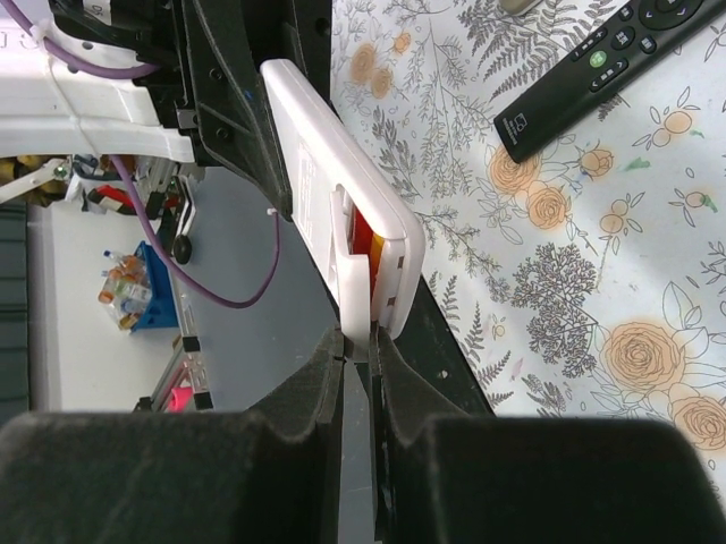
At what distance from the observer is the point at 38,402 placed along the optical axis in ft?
7.015

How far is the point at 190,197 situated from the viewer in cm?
82.7

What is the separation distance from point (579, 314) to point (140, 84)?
0.332 metres

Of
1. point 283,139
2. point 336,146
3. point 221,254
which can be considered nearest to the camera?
point 336,146

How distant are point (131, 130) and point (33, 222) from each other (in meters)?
2.641

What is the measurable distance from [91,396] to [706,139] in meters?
2.609

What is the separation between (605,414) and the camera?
0.855 ft

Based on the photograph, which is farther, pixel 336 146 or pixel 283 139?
pixel 283 139

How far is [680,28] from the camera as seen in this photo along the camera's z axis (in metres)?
0.225

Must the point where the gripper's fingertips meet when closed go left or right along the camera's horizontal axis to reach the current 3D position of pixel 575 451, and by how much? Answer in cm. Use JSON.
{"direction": "right", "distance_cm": 1.7}

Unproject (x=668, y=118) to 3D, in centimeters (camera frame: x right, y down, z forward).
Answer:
(16.5, -8.6, 23.8)

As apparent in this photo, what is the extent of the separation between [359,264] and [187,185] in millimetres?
811

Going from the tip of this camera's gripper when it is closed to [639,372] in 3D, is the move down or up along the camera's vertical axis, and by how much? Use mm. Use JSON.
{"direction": "down", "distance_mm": 34}

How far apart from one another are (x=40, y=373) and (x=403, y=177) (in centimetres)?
248.6

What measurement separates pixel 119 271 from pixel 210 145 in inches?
92.95

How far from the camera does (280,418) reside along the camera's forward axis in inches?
2.87

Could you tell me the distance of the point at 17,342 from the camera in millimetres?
2267

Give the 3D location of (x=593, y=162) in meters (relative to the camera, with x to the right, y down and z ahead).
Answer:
(0.140, -0.069, 0.268)

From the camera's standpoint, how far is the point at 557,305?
28.5 centimetres

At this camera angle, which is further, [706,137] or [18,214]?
[18,214]

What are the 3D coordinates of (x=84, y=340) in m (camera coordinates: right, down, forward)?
(-1.455, 0.332, 2.303)

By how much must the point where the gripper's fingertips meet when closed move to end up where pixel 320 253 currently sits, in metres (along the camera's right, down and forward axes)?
(-0.015, -0.028, 0.023)

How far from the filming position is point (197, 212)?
80.4cm

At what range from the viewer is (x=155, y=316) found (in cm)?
227.7

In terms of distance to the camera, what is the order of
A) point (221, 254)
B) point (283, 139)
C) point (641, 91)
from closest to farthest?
1. point (283, 139)
2. point (641, 91)
3. point (221, 254)

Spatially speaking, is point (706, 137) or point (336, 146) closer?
point (336, 146)

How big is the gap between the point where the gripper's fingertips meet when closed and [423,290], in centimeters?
23.3
